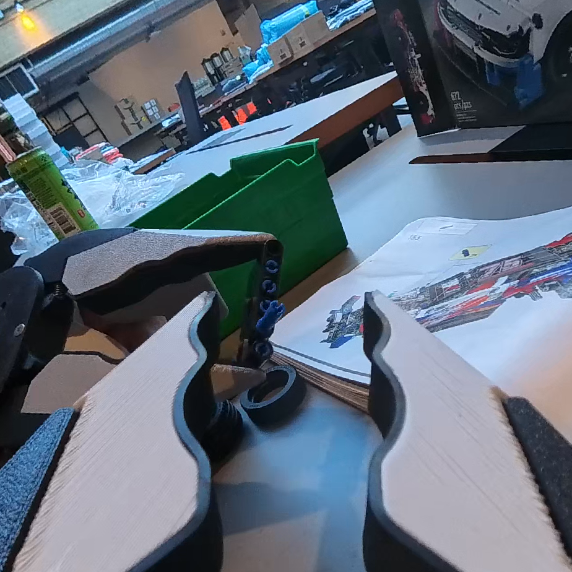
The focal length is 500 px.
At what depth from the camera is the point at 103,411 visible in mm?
89

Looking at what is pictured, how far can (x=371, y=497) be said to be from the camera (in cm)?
7.1

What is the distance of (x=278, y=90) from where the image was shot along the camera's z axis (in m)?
3.917

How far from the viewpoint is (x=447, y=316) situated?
0.872 feet

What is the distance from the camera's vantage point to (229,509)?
0.833 ft

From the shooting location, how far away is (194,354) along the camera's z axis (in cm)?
10.5

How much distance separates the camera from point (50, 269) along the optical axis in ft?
0.771

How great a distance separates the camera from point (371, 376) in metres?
0.106
